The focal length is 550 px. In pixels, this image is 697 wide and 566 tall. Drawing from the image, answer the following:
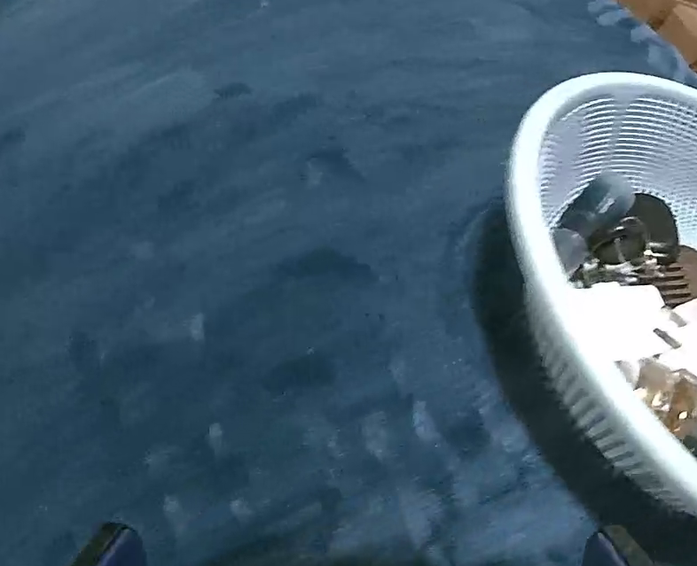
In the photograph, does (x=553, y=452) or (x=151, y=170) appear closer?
(x=553, y=452)

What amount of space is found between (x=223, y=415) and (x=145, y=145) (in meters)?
0.182

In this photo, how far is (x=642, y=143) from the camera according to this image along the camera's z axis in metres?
0.283

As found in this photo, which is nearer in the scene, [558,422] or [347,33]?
[558,422]

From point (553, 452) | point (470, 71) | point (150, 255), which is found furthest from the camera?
point (470, 71)

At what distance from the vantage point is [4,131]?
1.063 ft

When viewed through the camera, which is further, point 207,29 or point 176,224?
point 207,29

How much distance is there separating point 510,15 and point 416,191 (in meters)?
0.269

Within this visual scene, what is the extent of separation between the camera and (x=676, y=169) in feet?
0.954

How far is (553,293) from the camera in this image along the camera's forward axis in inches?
6.68

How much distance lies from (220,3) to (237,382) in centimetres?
35.4

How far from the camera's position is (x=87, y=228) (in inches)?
10.72

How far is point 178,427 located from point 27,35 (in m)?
0.416

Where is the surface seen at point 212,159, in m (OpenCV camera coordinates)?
(-0.077, -0.072, 0.302)

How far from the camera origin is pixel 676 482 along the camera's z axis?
138 millimetres

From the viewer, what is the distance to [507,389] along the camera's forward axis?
0.228 meters

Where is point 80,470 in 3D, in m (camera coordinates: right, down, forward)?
(-0.113, 0.074, 0.198)

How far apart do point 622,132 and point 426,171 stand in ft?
0.380

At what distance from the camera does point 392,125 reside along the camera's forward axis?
0.325 meters

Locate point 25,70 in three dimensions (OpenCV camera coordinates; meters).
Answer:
(-0.261, -0.186, 0.369)

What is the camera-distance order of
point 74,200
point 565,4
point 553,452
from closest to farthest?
1. point 553,452
2. point 74,200
3. point 565,4

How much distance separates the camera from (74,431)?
0.682ft

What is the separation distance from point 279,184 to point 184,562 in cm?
19.3
